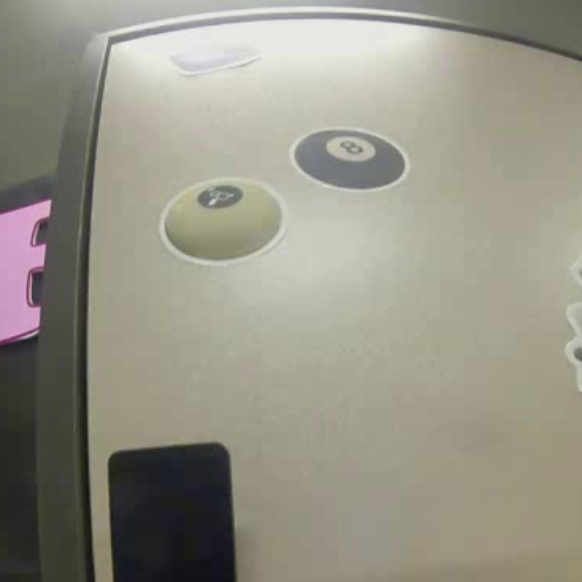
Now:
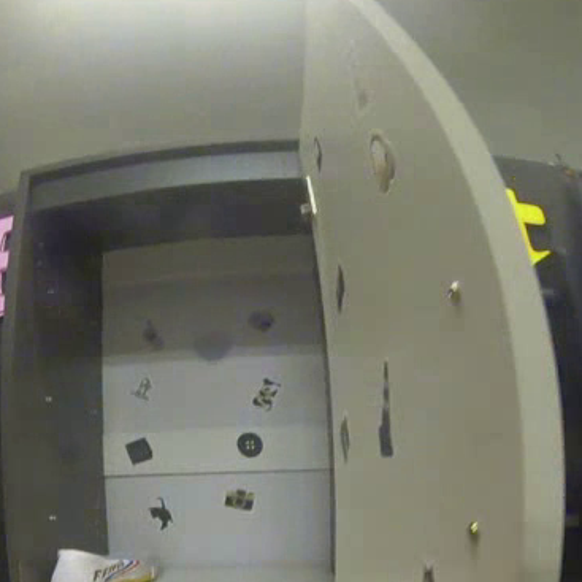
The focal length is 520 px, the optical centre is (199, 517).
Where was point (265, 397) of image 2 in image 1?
hidden
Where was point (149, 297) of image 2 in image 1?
hidden
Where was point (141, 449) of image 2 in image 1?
hidden
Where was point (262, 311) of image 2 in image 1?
hidden
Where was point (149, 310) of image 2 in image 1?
hidden
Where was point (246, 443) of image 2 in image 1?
hidden
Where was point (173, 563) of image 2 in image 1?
out of view
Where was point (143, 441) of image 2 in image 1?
hidden
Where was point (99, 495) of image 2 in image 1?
out of view
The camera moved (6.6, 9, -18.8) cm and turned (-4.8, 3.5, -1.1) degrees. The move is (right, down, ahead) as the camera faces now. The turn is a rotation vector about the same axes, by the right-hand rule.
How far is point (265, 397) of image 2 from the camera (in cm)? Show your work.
In image 1: hidden, so can't triangulate
Depth by eye ~ 75.0 cm
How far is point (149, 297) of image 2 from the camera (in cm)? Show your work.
In image 1: hidden, so can't triangulate
Depth by eye ~ 76.6 cm
